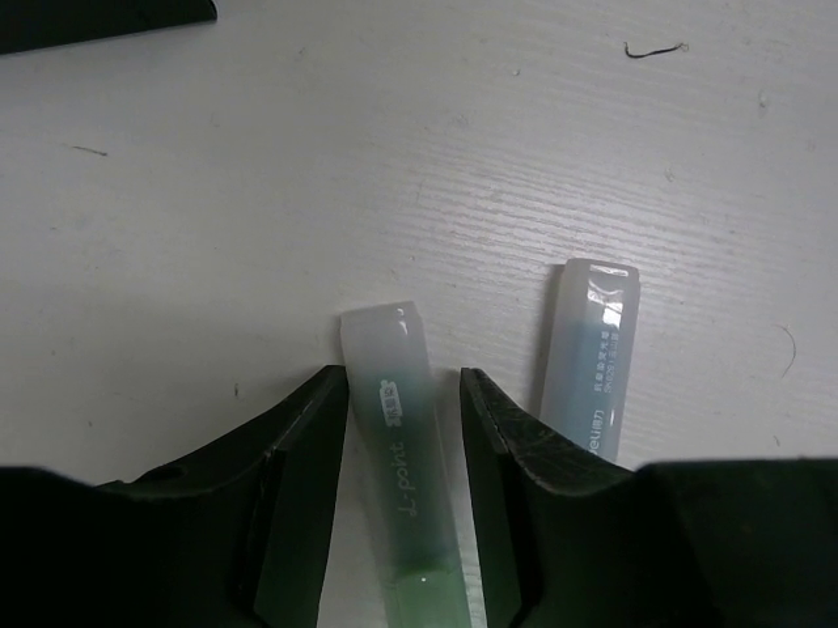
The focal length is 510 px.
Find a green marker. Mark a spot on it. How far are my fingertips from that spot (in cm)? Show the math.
Where the fingertips would meet: at (402, 377), depth ~ 14.9 cm
Green marker: at (382, 339), depth ~ 14.4 cm
Ahead = object depth - fingertip depth = 14.4 - 14.9 = -0.5 cm
Right of the fingertips ~ -0.5 cm
Down from the fingertips ~ -1.1 cm
Total distance = sqrt(ahead**2 + right**2 + down**2) = sqrt((-0.5)**2 + (-0.5)**2 + (-1.1)**2) = 1.3 cm
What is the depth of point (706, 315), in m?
0.157
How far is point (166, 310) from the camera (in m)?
0.149
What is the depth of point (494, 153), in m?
0.154
